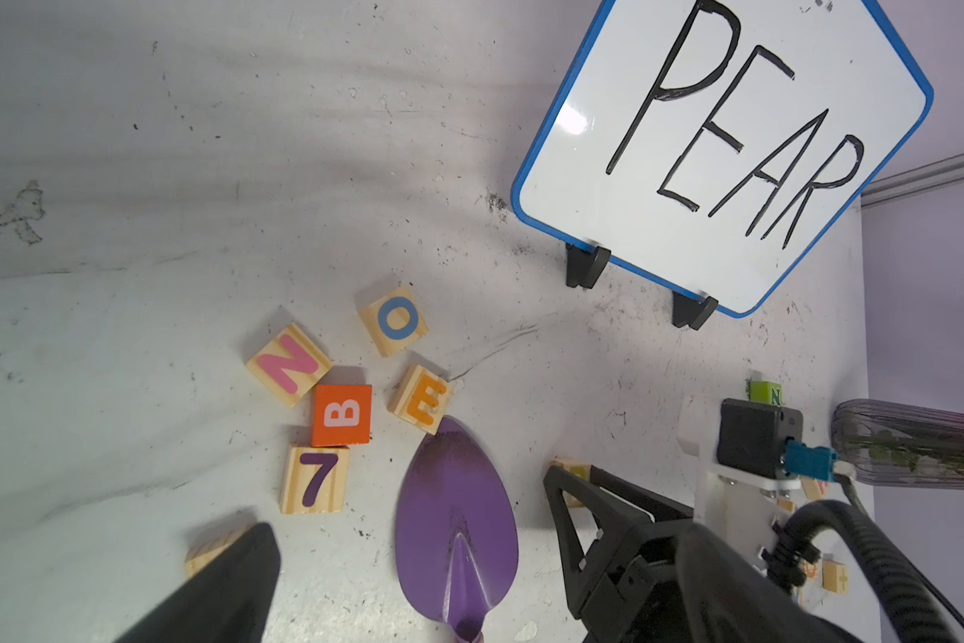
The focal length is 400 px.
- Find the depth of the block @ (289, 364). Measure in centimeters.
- roughly 20.1 cm
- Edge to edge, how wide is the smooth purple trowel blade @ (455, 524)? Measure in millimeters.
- roughly 71 mm
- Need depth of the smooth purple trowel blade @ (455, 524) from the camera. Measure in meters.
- roughly 0.227 m
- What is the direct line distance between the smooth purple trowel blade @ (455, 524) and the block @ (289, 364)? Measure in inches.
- roughly 4.8 in
